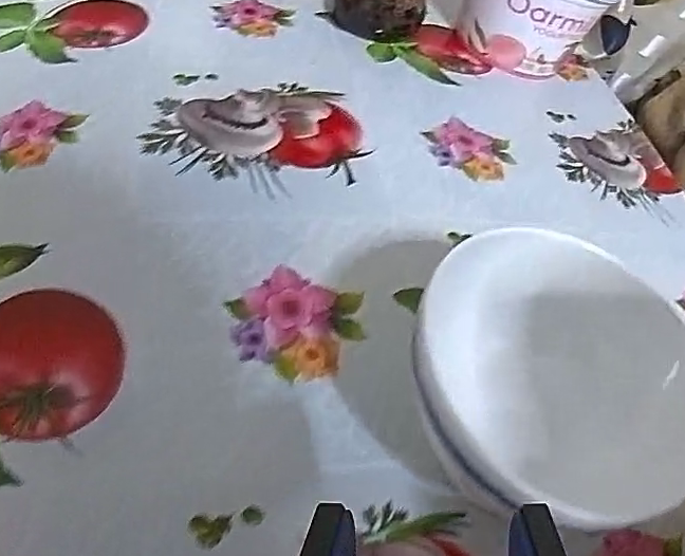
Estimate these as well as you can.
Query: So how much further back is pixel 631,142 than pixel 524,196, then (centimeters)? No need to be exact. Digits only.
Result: 7
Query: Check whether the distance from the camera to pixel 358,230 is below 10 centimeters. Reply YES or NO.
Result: NO
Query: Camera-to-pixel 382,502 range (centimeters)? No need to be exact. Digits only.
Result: 22
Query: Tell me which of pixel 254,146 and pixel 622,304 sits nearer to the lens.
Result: pixel 622,304
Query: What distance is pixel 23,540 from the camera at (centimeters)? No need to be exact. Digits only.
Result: 19
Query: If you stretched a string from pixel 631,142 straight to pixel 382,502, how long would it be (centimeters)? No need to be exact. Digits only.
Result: 33
